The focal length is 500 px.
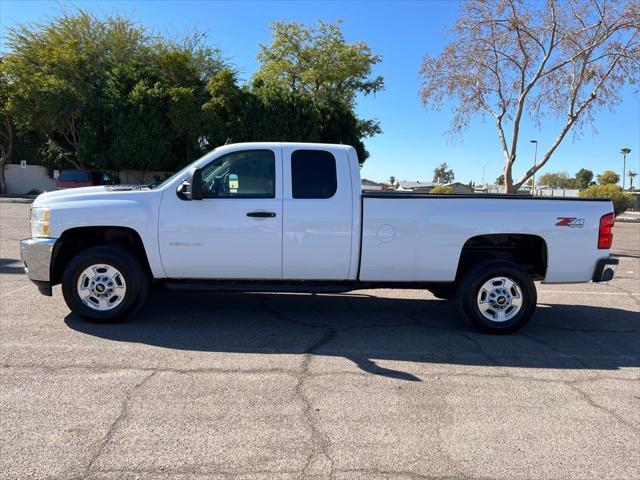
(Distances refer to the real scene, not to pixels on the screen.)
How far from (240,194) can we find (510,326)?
11.3ft

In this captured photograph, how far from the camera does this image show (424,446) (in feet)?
11.0

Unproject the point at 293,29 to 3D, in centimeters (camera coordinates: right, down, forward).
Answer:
(-192, -1523, 3653)

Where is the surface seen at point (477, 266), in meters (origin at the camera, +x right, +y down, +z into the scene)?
(1.82, 0.31, 5.82)

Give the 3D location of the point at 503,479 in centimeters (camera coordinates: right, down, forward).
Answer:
(109, 142, 299)

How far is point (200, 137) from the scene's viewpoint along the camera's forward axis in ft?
96.2

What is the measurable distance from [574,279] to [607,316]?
5.48ft

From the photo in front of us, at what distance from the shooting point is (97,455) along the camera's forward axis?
3084 mm

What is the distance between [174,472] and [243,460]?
407 mm

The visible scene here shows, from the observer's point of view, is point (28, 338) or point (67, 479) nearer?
point (67, 479)

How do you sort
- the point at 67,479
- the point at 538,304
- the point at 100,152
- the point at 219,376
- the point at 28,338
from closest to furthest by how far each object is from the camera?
1. the point at 67,479
2. the point at 219,376
3. the point at 28,338
4. the point at 538,304
5. the point at 100,152

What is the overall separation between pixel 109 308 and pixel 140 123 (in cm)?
2439

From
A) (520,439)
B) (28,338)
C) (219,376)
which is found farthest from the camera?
(28,338)

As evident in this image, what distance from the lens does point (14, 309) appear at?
613 centimetres

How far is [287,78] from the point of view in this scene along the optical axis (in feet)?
120

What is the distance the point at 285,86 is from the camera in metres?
34.2

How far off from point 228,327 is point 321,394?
2036mm

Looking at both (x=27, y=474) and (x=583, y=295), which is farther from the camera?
(x=583, y=295)

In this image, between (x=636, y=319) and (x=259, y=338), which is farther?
(x=636, y=319)

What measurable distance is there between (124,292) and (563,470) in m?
4.52

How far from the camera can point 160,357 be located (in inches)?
187

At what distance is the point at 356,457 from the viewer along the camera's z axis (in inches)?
125

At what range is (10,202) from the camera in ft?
89.4
